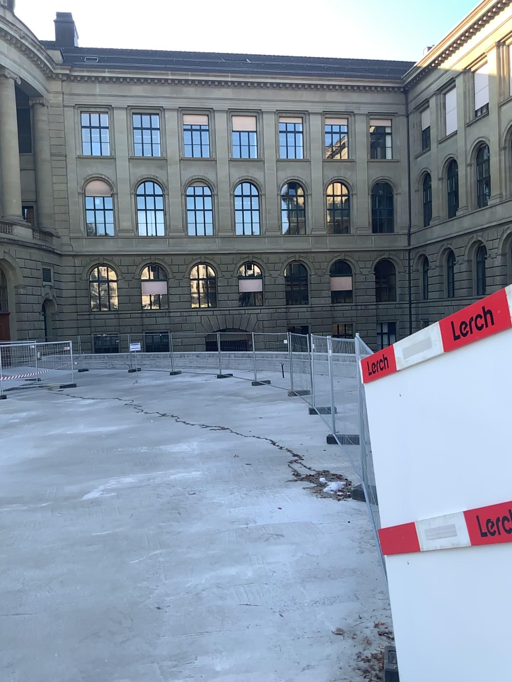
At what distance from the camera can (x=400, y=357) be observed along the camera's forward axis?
2.97 m

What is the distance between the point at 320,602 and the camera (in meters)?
4.49

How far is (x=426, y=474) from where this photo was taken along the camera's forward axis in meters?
2.82

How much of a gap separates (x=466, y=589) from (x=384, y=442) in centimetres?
97

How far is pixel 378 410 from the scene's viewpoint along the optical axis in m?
3.33

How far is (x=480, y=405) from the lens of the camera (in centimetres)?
236

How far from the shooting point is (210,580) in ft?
16.0

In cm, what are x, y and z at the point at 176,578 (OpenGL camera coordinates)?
(-69, -214, -495)

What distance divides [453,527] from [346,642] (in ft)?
6.29

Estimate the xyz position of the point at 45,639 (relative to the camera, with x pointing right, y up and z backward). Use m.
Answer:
(-1.52, -2.22, -4.12)

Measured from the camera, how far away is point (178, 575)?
4984 millimetres

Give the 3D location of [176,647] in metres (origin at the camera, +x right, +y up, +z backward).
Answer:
(-0.56, -2.22, -4.00)

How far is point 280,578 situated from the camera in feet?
16.0

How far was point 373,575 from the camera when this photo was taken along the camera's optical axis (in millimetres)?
4898
